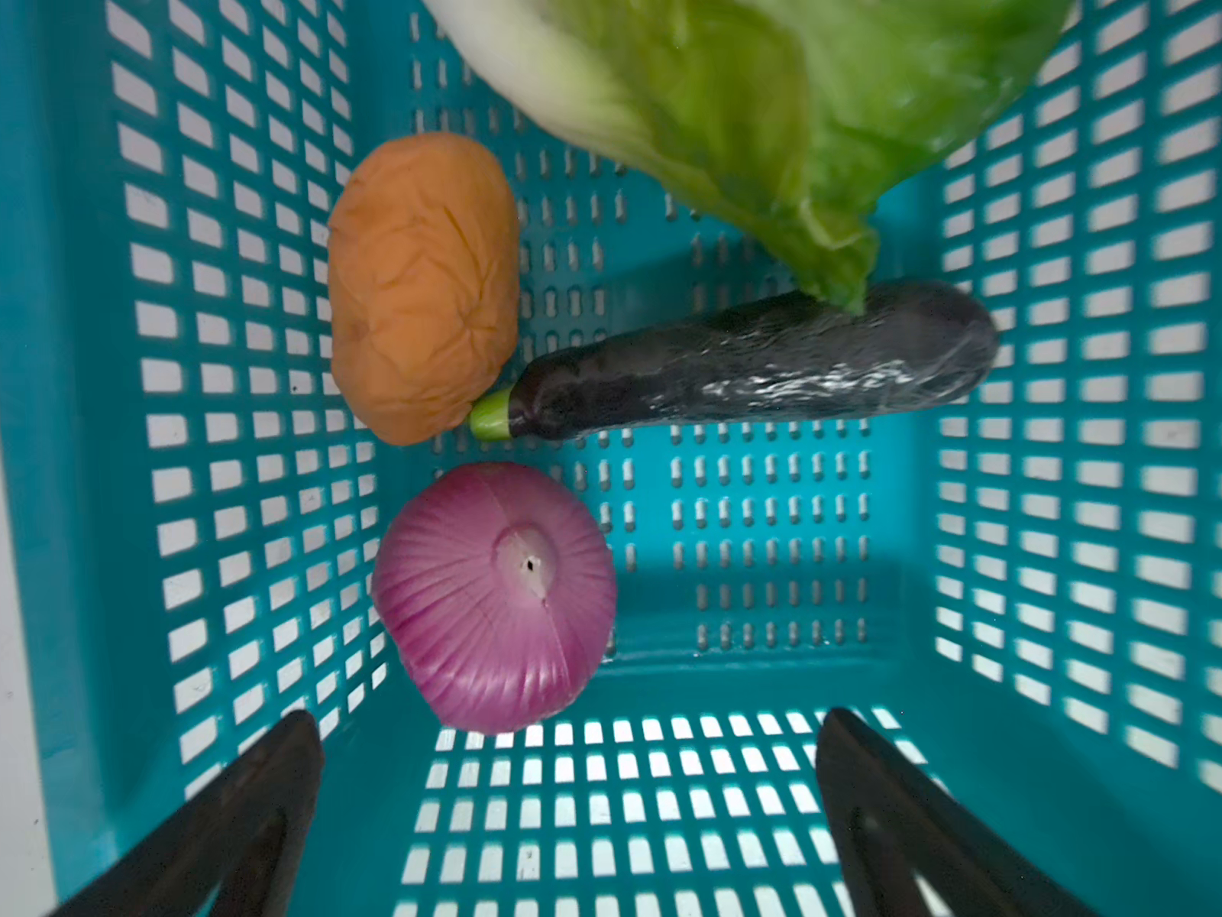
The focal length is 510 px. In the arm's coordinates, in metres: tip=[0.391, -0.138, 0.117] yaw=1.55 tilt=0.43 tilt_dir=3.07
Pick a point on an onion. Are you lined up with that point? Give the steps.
Onion: pixel (494, 568)
Where the gripper would land: (559, 646)
Error right in the image: about -0.016 m
Error up in the image: about 0.020 m
Image right, in the arm's axes = (cos(yaw), sin(yaw)) = (cos(1.55), sin(1.55)) = (0.021, 1.000)
Image up, in the arm's axes = (-sin(yaw), cos(yaw)) = (-1.000, 0.021)
Move = error right * image right + error up * image up = -0.016 * (0.021, 1.000) + 0.020 * (-1.000, 0.021) = (-0.020, -0.016) m
Target = tip + move = (0.391, -0.138) + (-0.020, -0.016) = (0.371, -0.154) m
Distance to move = sqrt((-0.020)^2 + (-0.016)^2) = 0.026 m
Lined up (within 0.02 m)? 0.026 >= 0.02, so no
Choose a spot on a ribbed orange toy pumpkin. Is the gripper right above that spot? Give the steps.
Ribbed orange toy pumpkin: pixel (422, 227)
Where the gripper would land: (559, 646)
Error right in the image: about -0.033 m
Error up in the image: about 0.102 m
Image right, in the arm's axes = (cos(yaw), sin(yaw)) = (cos(1.55), sin(1.55)) = (0.021, 1.000)
Image up, in the arm's axes = (-sin(yaw), cos(yaw)) = (-1.000, 0.021)
Move = error right * image right + error up * image up = -0.033 * (0.021, 1.000) + 0.102 * (-1.000, 0.021) = (-0.103, -0.031) m
Target = tip + move = (0.391, -0.138) + (-0.103, -0.031) = (0.288, -0.169) m
Distance to move = sqrt((-0.103)^2 + (-0.031)^2) = 0.108 m
Lined up (within 0.02 m)? 0.108 >= 0.02, so no
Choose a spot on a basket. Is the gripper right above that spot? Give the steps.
Basket: pixel (1003, 571)
Where the gripper would land: (559, 646)
Error right in the image: about 0.143 m
Error up in the image: about 0.012 m
Image right, in the arm's axes = (cos(yaw), sin(yaw)) = (cos(1.55), sin(1.55)) = (0.021, 1.000)
Image up, in the arm's axes = (-sin(yaw), cos(yaw)) = (-1.000, 0.021)
Move = error right * image right + error up * image up = 0.143 * (0.021, 1.000) + 0.012 * (-1.000, 0.021) = (-0.009, 0.143) m
Target = tip + move = (0.391, -0.138) + (-0.009, 0.143) = (0.382, 0.005) m
Distance to move = sqrt((-0.009)^2 + 0.143^2) = 0.143 m
Lined up (within 0.02 m)? 0.143 >= 0.02, so no
